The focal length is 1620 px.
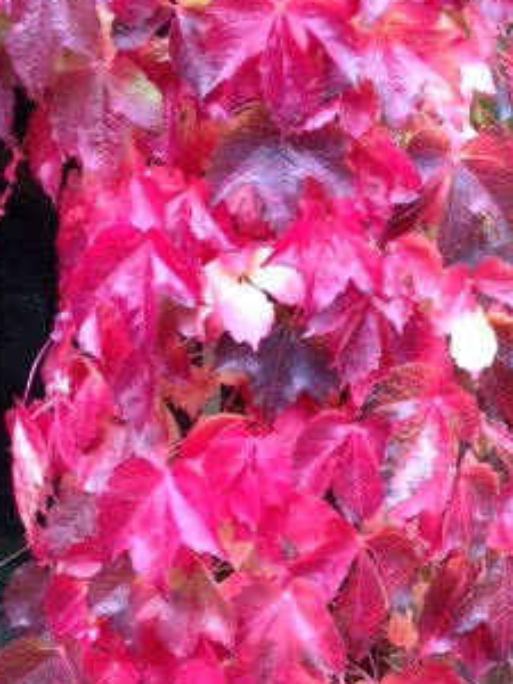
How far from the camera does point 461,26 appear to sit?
4.88ft

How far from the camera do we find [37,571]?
154 centimetres

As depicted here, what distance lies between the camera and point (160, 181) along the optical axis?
1.46m

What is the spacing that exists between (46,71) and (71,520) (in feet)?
1.32

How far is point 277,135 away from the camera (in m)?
1.40

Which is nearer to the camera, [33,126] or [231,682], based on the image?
[231,682]

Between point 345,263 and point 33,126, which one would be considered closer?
point 345,263

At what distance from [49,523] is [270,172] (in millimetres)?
393

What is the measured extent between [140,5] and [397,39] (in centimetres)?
22

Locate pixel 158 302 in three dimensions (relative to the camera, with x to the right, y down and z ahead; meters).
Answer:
(-0.08, -0.03, 1.38)

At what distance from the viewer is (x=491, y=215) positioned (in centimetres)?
144

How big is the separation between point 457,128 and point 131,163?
0.29m

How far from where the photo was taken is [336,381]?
1.44m

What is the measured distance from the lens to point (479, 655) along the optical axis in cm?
147

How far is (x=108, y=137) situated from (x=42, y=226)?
10.2 ft

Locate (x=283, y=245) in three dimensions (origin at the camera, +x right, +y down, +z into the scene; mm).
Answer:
(23, -82, 1376)

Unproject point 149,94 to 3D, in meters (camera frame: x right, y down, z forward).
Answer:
(-0.09, -0.22, 1.45)

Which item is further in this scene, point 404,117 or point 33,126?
point 33,126

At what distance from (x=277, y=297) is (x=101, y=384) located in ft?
0.62

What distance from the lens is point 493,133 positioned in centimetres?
157

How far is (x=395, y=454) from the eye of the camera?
1.39m
